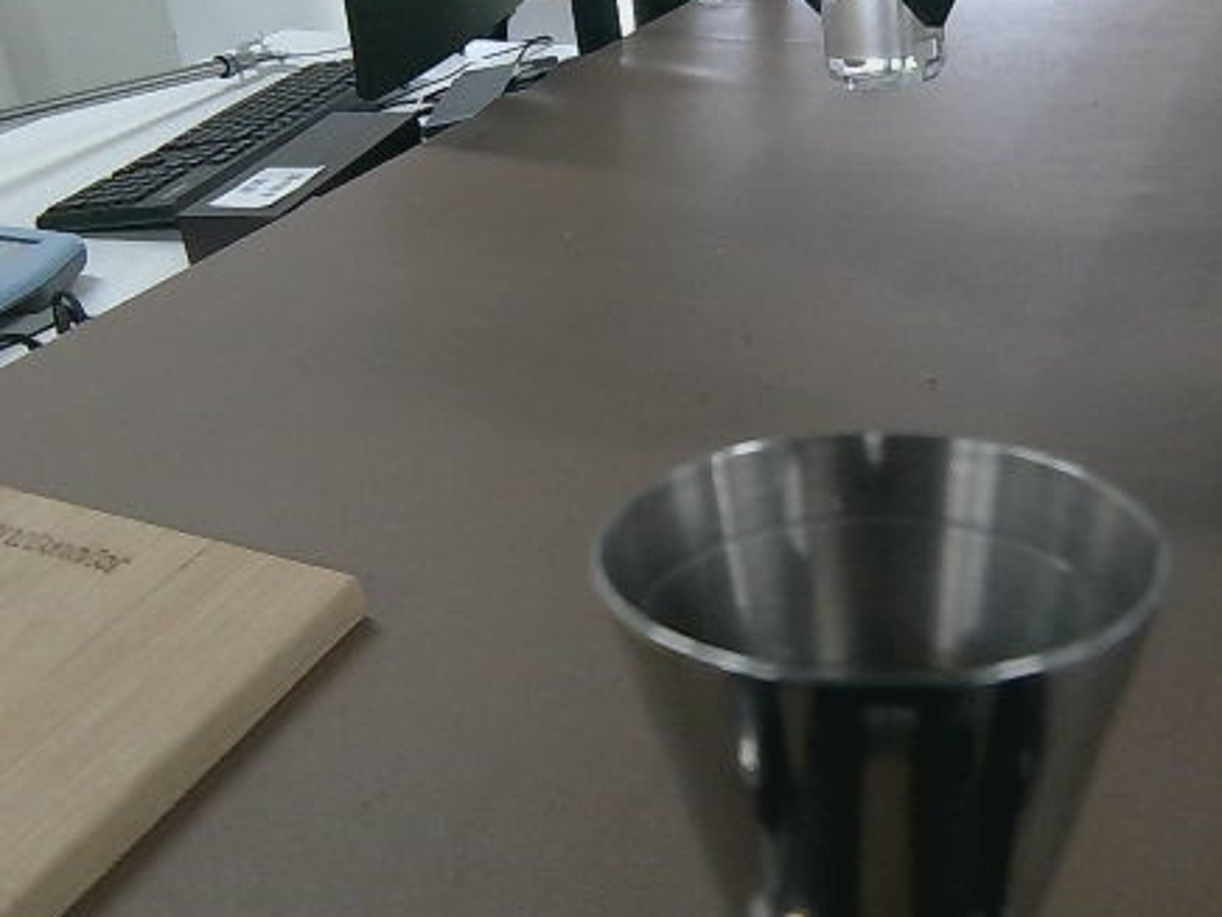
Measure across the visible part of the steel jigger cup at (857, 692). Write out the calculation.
Physical span ≈ 7.0 cm
Edge pixels: (643, 692), (1119, 692)
Span in pixels = 1119 - 643 = 476 px
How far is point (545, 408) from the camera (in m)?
0.57
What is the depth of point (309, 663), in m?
0.42
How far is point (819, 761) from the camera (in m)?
0.16
